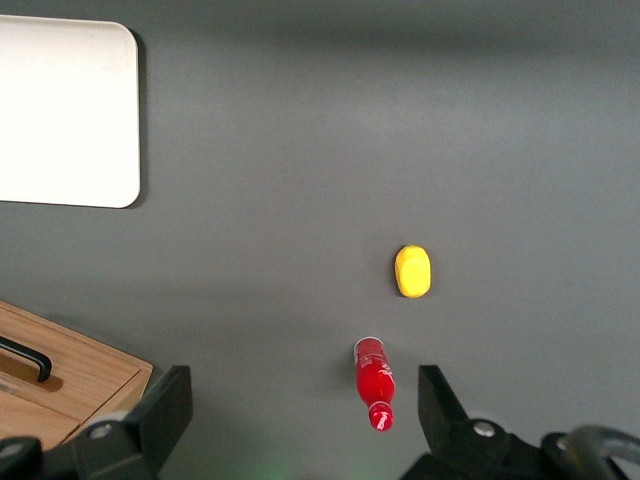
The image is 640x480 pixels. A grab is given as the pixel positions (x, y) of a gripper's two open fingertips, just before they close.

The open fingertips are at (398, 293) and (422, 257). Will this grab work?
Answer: No

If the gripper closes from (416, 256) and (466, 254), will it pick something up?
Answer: No

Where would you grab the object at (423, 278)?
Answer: [[387, 270], [432, 268]]

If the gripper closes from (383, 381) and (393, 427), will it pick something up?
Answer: Yes

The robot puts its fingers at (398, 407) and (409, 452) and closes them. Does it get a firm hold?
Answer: No

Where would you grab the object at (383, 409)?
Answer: [[358, 405], [397, 397]]

